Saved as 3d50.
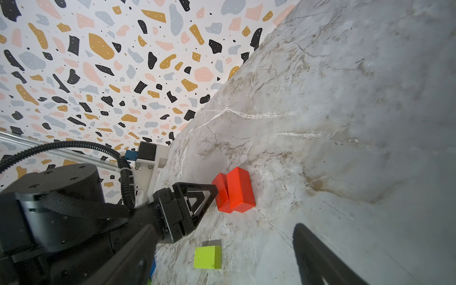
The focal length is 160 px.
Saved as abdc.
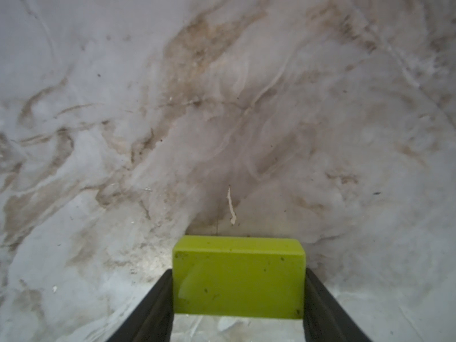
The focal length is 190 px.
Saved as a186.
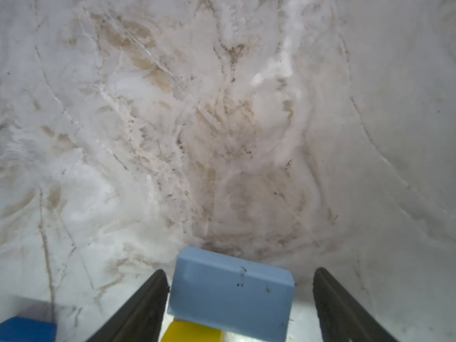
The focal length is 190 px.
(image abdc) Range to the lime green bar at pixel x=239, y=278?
0.085 m
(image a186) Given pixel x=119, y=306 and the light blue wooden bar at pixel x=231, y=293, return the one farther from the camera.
pixel x=119, y=306
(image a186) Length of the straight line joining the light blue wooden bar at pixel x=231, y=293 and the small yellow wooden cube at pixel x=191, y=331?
0.034 m
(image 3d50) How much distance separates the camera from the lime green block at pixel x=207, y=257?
0.268 m
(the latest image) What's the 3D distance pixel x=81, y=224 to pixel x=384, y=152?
0.184 m
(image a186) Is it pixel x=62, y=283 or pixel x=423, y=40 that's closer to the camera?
pixel x=423, y=40
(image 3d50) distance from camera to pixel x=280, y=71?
0.327 m
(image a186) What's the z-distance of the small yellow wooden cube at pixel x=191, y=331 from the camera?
0.107 m
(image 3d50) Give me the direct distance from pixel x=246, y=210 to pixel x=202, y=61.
0.426 m
